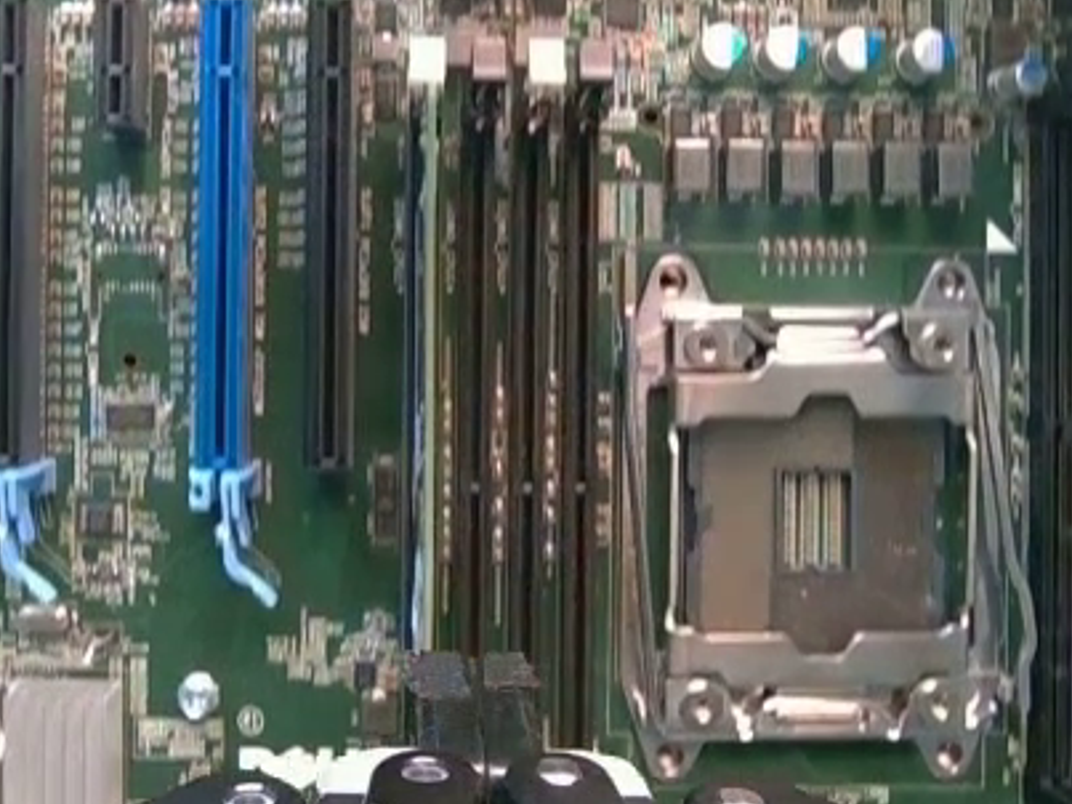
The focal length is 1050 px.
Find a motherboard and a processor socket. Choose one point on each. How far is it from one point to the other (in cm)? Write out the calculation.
Motherboard: at (131, 318), depth ≈ 20.9 cm
Processor socket: at (809, 523), depth ≈ 20.8 cm
Gap in the image plane ≈ 14.1 cm
Depth gap = 20.9 − 20.8 = 0.1 cm
Straight-line distance = √(gap in the image plane² + depth gap²) = √(14.1² + 0.1²) = 14.1 cm
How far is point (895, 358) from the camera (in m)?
0.21
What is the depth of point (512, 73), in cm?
20.6
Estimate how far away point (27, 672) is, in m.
0.21
